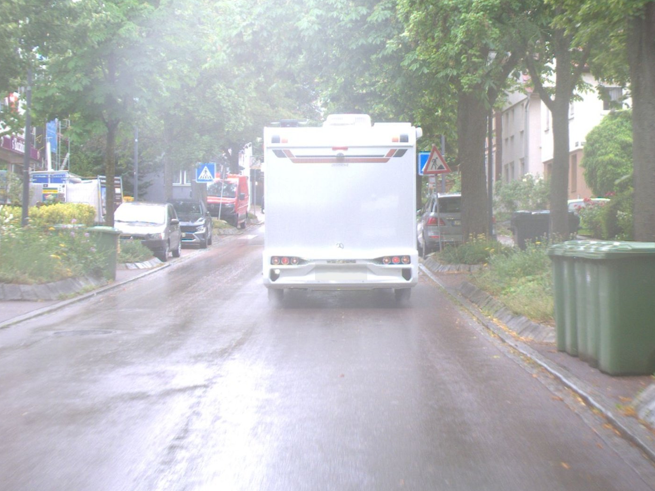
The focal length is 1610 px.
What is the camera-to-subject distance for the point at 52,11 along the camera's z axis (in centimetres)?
2741

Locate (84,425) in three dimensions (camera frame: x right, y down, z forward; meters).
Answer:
(-1.64, 1.21, 10.93)

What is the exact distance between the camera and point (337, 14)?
33585 mm

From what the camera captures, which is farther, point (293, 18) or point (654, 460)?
point (293, 18)

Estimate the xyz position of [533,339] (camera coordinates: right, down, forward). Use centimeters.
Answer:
(221, 101, 1728)

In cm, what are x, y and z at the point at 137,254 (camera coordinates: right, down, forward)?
(-437, 21, 3703)

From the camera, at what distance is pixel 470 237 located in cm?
4119

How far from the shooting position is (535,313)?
18.7m

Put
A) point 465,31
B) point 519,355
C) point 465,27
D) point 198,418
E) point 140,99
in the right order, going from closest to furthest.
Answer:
point 198,418 < point 519,355 < point 465,31 < point 465,27 < point 140,99

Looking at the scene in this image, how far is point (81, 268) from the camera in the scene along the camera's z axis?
27.3 meters

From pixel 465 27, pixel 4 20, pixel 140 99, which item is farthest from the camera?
pixel 140 99

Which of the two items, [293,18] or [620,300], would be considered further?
[293,18]

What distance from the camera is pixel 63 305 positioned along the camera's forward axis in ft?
78.5

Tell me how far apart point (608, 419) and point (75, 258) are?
18.3 metres

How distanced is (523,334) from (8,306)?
8.28m

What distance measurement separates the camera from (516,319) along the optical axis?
20099 millimetres

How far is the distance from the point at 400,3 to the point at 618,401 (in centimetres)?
2197

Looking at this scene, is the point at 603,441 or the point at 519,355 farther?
the point at 519,355

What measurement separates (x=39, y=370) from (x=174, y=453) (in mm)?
5215

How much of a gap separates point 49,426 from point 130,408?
1240mm

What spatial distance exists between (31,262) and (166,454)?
16369 mm

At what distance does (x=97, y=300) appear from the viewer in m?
25.7

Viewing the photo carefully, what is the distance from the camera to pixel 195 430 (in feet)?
35.4
